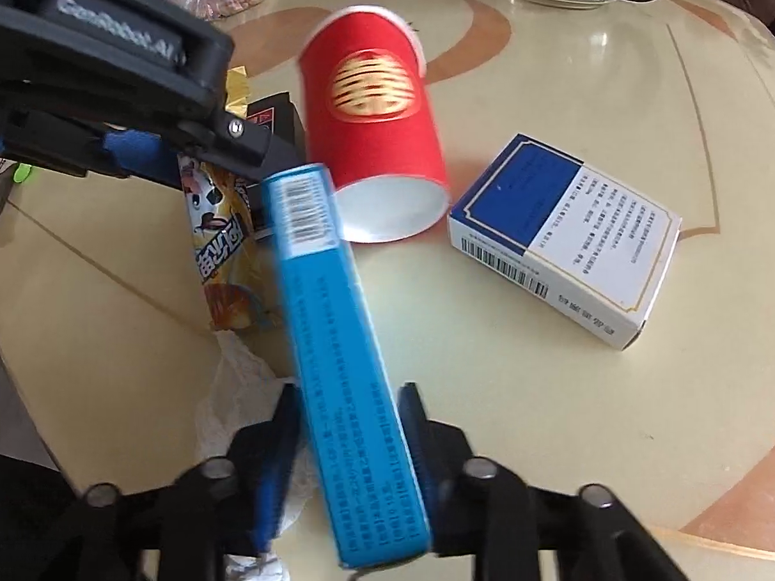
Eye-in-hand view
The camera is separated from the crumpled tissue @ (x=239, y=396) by 14.7 cm.
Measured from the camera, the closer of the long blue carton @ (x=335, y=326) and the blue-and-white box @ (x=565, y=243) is the long blue carton.
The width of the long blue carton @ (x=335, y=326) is 2.0 cm.
